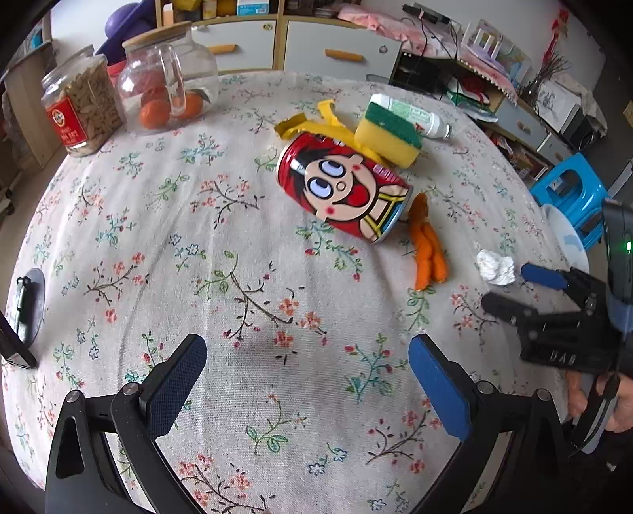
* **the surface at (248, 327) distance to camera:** 12.6 cm
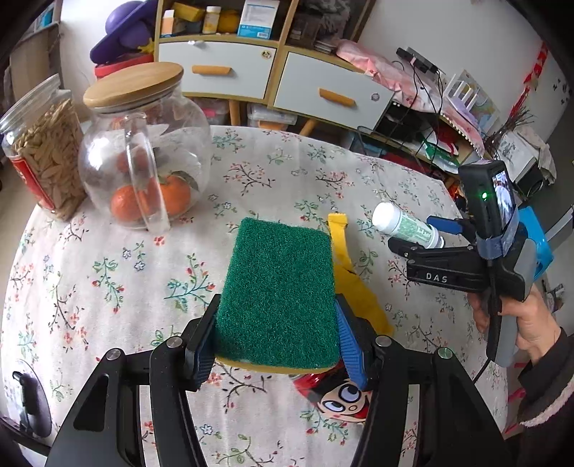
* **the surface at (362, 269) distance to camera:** 21.0 cm
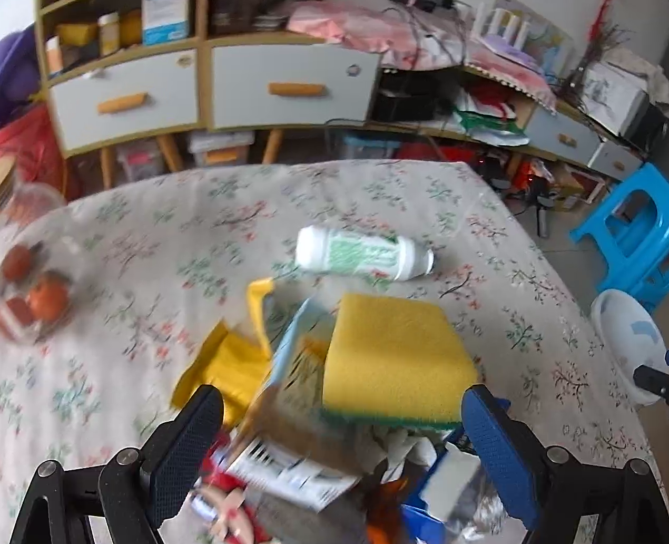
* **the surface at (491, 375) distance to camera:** 22.4 cm
